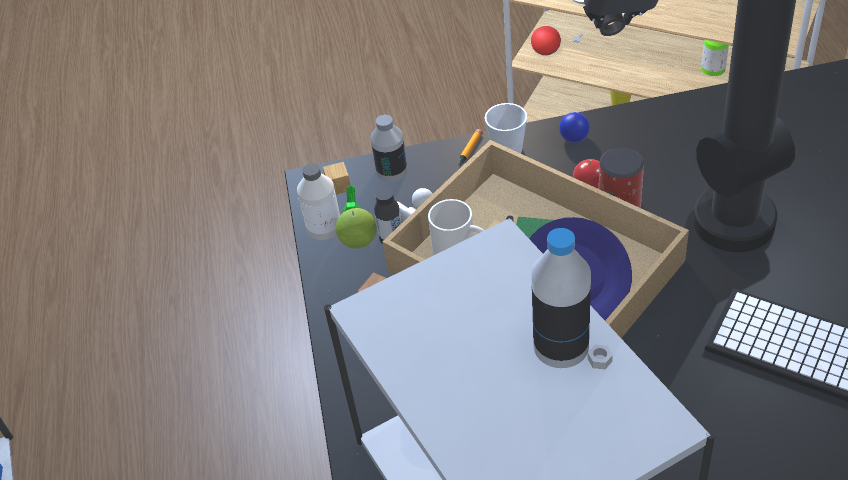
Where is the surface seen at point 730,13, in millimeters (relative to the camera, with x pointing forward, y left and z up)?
(2754, -767, 567)

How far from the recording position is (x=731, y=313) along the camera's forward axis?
1729 mm

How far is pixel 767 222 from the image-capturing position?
1.829 metres

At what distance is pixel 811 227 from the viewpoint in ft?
6.099

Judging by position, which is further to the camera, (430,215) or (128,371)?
(128,371)

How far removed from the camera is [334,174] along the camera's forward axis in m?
1.999

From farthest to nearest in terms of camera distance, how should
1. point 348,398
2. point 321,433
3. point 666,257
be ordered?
point 321,433 → point 666,257 → point 348,398

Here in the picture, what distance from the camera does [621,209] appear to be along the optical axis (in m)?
1.842

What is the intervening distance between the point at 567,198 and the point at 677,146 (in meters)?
0.261

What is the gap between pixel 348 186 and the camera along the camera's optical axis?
2.003 metres

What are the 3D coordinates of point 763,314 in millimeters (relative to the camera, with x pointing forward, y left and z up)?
(1722, -532, -117)

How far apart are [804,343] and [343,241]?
76.6cm

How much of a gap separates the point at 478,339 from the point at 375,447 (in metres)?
0.347

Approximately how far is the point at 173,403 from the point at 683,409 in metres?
1.662

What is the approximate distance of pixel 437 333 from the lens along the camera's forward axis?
137.3cm

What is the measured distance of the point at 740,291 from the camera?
176.1 centimetres

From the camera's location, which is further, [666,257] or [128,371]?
[128,371]

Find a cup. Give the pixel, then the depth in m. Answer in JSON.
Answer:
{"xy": [507, 125], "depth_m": 2.054}
